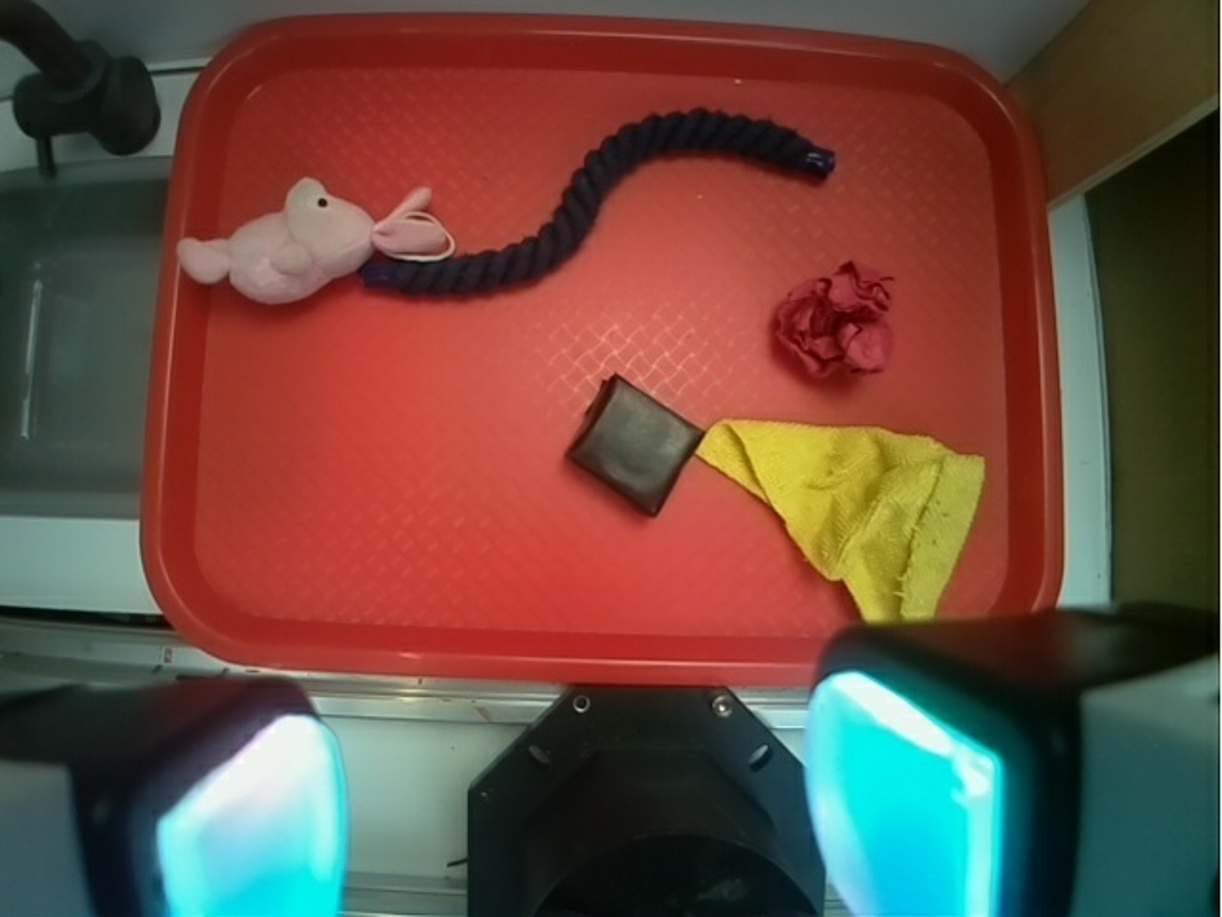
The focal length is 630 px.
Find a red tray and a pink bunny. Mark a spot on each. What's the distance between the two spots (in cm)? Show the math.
Red tray: at (380, 554), depth ≈ 26.7 cm
Pink bunny: at (304, 237), depth ≈ 25.0 cm
Difference in the image plane ≈ 13.3 cm
Depth difference = 26.7 - 25.0 = 1.7 cm
Straight-line distance = sqrt(difference in the image plane^2 + depth difference^2) = sqrt(13.3^2 + 1.7^2) = 13.4 cm
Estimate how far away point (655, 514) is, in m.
0.26
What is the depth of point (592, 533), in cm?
26.7
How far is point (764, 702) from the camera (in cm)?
25.9
